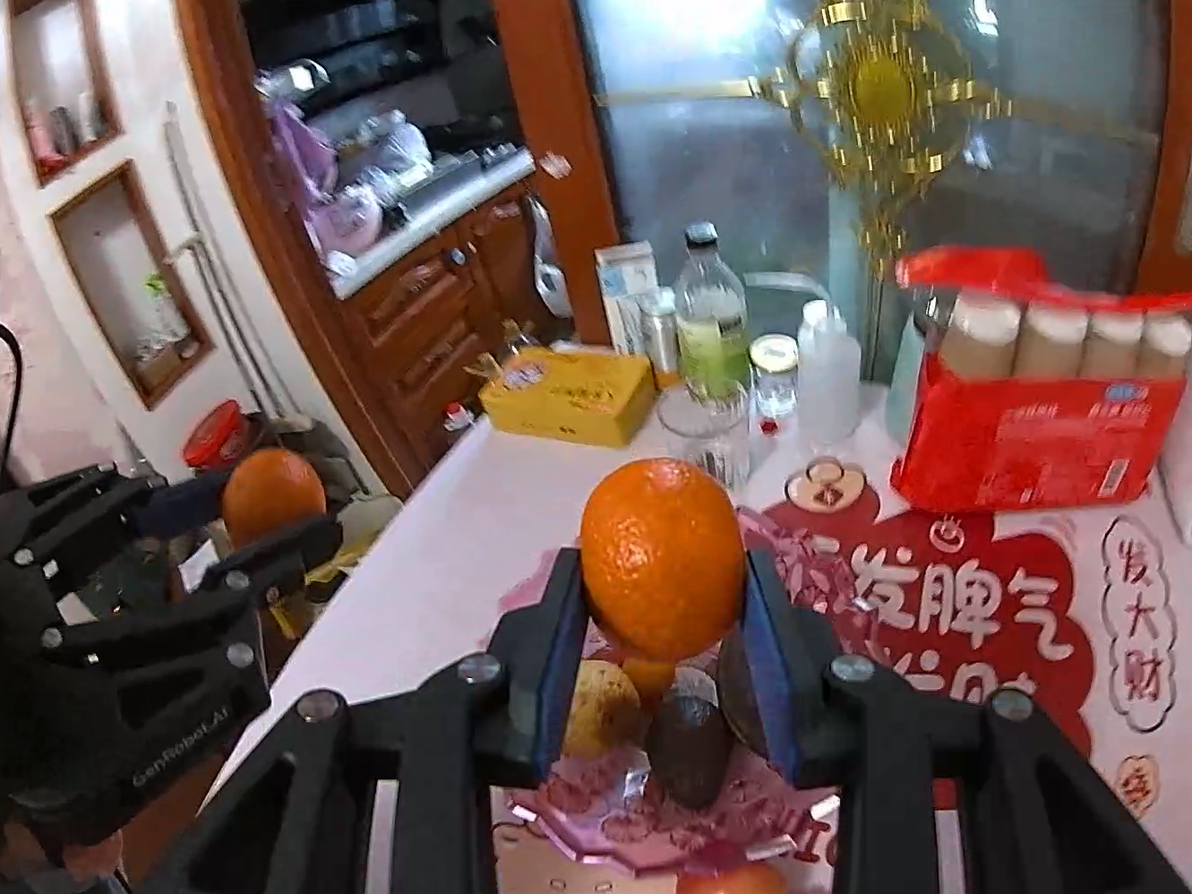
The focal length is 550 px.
Operator: Compared to 0.015 m, is the small orange at pixel (663, 554) wider?
A: Yes B: No
Robot: A: Yes
Operator: Find the distance between the small orange at pixel (663, 554) and the camera.
A: 0.061 m B: 0.035 m C: 0.185 m D: 0.106 m
Robot: D: 0.106 m
Operator: between the dark bumpy avocado at pixel (688, 739) and the yellow tissue box at pixel (578, 396) which is further from camera
A: the yellow tissue box B: the dark bumpy avocado
Robot: A: the yellow tissue box
